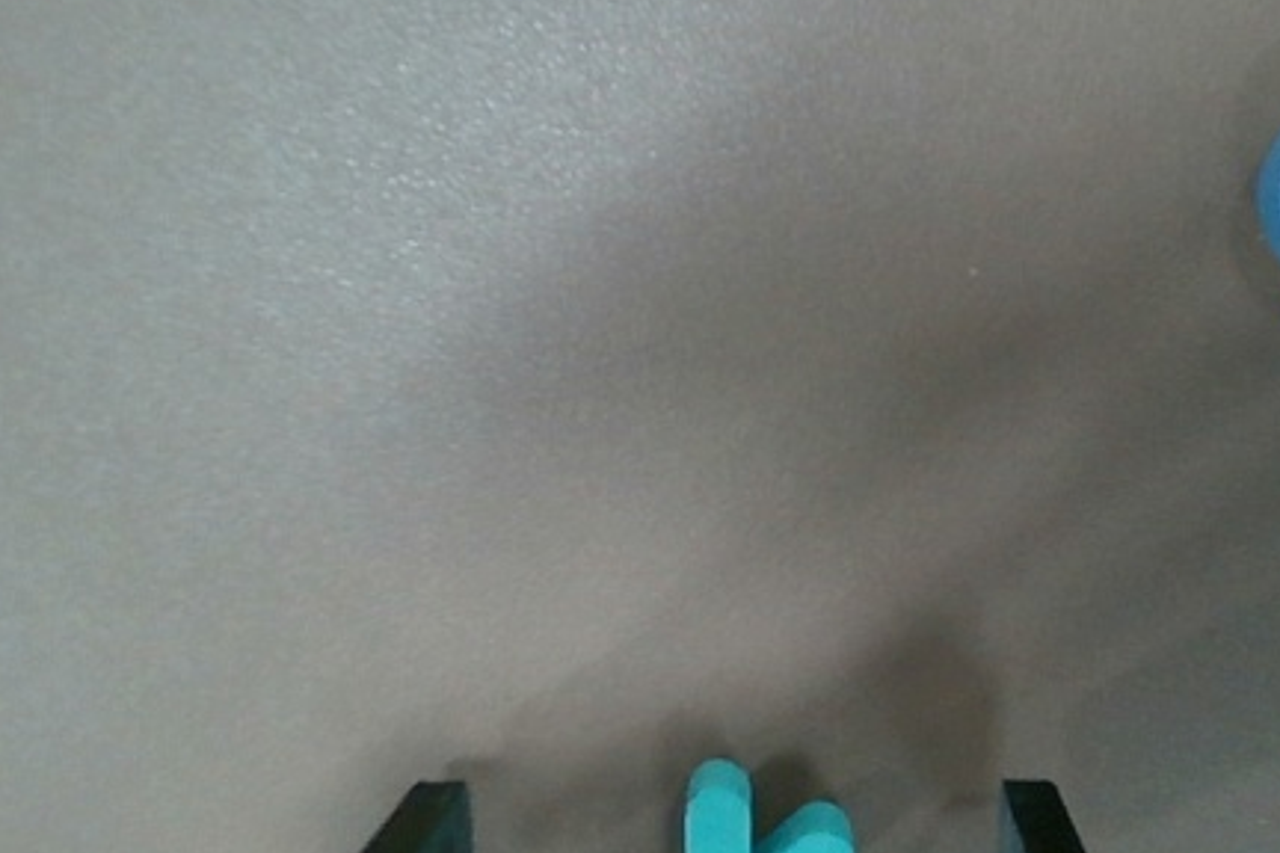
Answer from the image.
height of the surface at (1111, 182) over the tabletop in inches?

0.0 inches

